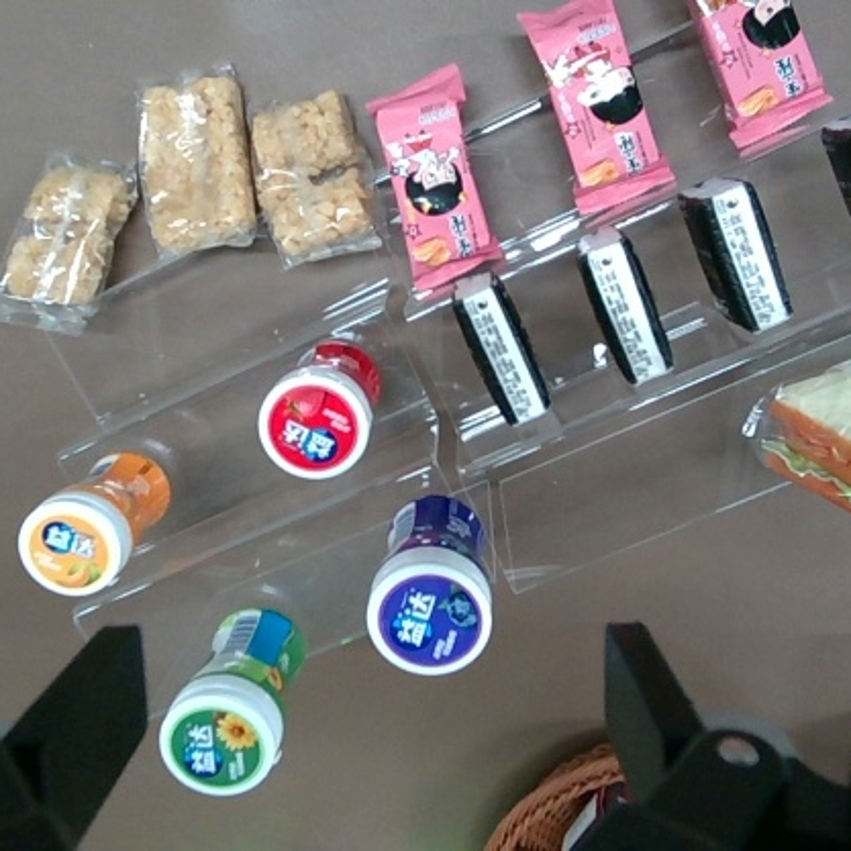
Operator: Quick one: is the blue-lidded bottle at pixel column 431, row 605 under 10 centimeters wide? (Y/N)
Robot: Y
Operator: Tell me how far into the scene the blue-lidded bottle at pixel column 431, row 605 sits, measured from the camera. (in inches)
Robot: ~13.4 inches
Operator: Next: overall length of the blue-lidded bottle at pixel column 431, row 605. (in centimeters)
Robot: ~9.1 centimeters
